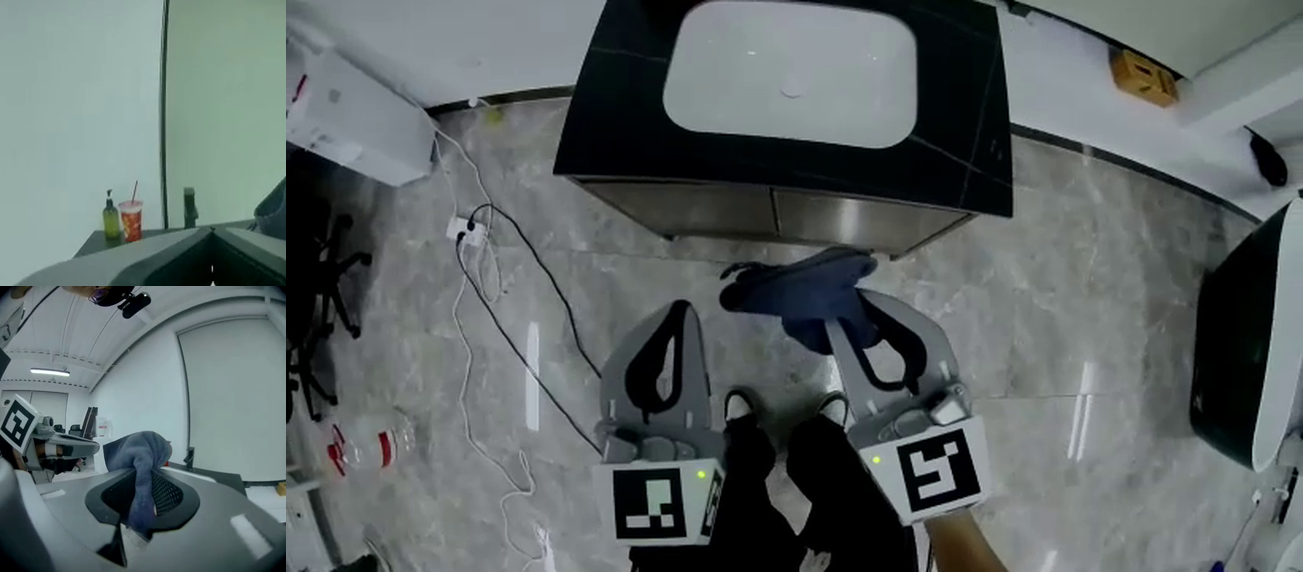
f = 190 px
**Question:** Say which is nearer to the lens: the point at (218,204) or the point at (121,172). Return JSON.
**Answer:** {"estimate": "point at (121,172)"}

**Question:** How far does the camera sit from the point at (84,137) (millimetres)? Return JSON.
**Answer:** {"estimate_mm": 867}

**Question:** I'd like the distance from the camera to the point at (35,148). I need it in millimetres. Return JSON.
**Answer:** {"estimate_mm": 889}

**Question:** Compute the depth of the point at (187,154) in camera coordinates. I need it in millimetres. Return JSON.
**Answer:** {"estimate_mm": 1001}

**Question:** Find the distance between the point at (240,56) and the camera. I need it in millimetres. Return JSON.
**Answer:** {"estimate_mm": 941}

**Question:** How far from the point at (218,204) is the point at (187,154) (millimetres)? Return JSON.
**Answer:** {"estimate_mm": 353}

